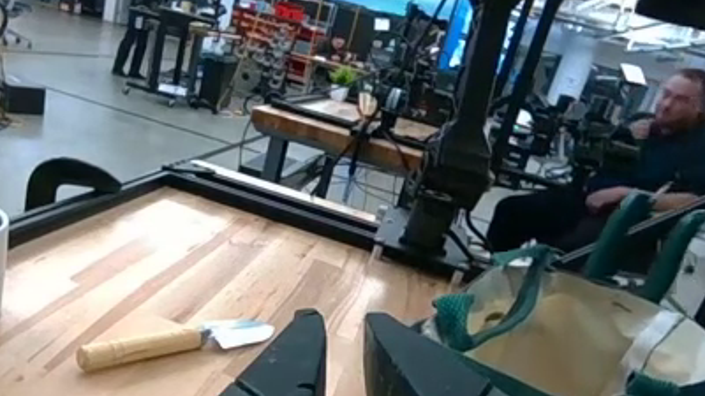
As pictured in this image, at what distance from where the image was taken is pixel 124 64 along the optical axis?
5259 millimetres

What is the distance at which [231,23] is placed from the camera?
4.89 meters

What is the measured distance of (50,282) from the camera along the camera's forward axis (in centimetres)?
46.4

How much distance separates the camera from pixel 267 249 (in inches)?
27.73

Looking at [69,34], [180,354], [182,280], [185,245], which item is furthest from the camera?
[69,34]

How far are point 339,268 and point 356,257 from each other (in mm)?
60

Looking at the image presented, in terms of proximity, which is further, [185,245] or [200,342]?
[185,245]

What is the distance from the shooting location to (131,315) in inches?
17.66

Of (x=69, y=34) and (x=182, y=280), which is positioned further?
(x=69, y=34)

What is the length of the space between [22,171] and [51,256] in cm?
353.0

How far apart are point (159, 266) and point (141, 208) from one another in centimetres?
19.3

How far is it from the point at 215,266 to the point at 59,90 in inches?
201.94

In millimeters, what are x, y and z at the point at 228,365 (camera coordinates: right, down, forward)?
(-94, 126, 416)

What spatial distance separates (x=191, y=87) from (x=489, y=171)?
15.436ft

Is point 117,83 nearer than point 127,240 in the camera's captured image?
No

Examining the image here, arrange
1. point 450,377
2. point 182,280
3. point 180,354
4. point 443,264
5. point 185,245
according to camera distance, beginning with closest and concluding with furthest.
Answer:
point 450,377 < point 180,354 < point 182,280 < point 185,245 < point 443,264

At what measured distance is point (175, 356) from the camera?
410 millimetres

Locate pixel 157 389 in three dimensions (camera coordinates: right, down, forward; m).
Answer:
(-0.132, 0.130, 0.368)

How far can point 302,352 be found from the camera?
83 mm

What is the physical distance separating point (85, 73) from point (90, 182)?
16.634ft

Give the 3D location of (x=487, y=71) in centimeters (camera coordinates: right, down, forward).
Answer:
(16.2, -15.3, 73.0)

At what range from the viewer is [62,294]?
0.45 m

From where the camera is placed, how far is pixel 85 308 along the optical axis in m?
0.44
